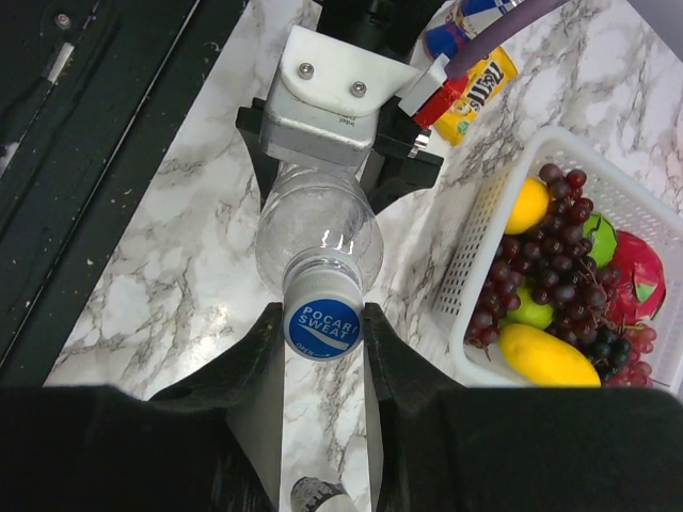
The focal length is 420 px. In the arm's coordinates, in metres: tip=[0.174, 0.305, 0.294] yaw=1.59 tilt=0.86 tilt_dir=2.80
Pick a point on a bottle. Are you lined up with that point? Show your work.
Bottle: at (318, 237)
Spot straight below the gripper: (327, 313)
Error right in the image ~ 0.002 m
Error up in the image ~ 0.026 m
Image right, in the arm's axes = (cos(yaw), sin(yaw)) = (cos(1.59), sin(1.59)) = (-0.019, 1.000)
Image up, in the arm's axes = (-sin(yaw), cos(yaw)) = (-1.000, -0.019)
Move = error right * image right + error up * image up = 0.002 * (-0.019, 1.000) + 0.026 * (-1.000, -0.019) = (-0.026, 0.002) m
New position = tip + move = (0.174, 0.305) + (-0.026, 0.002) = (0.148, 0.307) m
Length of the move = sqrt((-0.026)**2 + 0.002**2) = 0.026 m
Lined up (within 0.02 m)? 0.026 >= 0.02, so no
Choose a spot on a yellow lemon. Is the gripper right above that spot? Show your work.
Yellow lemon: at (531, 203)
Spot straight below the gripper: (327, 313)
Error right in the image ~ 0.309 m
Error up in the image ~ 0.052 m
Image right, in the arm's axes = (cos(yaw), sin(yaw)) = (cos(1.59), sin(1.59)) = (-0.019, 1.000)
Image up, in the arm's axes = (-sin(yaw), cos(yaw)) = (-1.000, -0.019)
Move = error right * image right + error up * image up = 0.309 * (-0.019, 1.000) + 0.052 * (-1.000, -0.019) = (-0.058, 0.308) m
New position = tip + move = (0.174, 0.305) + (-0.058, 0.308) = (0.116, 0.613) m
Length of the move = sqrt((-0.058)**2 + 0.308**2) = 0.313 m
Lined up (within 0.02 m)? 0.313 >= 0.02, so no
